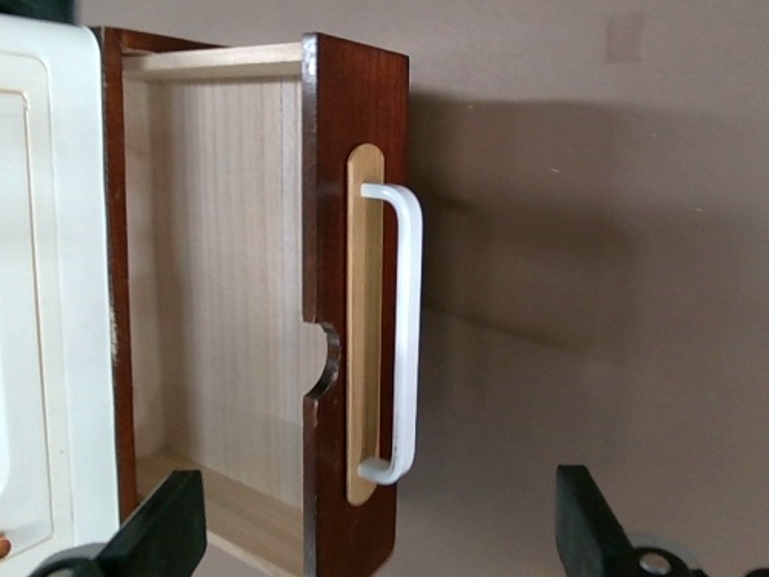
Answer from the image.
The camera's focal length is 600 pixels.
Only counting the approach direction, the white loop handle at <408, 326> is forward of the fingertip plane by 15.4cm.
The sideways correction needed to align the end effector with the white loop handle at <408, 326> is 0.7cm right.
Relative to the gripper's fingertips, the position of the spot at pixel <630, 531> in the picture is lower.
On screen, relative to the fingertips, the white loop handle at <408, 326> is higher.
